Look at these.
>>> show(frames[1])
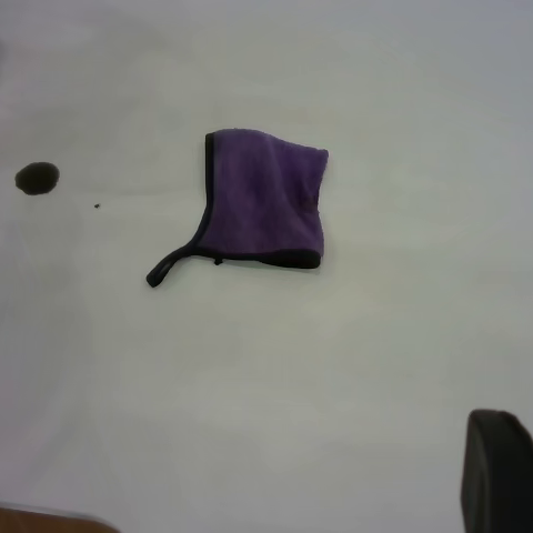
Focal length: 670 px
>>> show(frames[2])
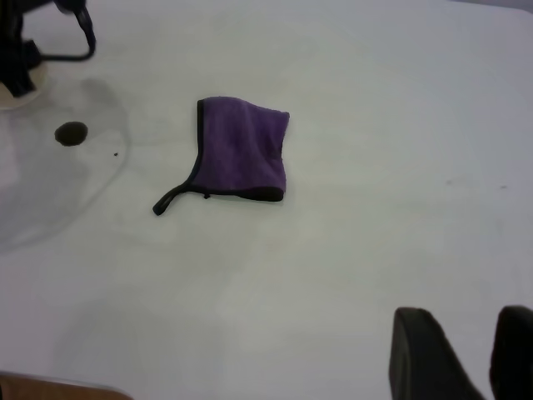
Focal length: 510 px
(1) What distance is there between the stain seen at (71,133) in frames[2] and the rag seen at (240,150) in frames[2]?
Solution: 198 mm.
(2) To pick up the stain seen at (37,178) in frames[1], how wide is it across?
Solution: 37 mm.
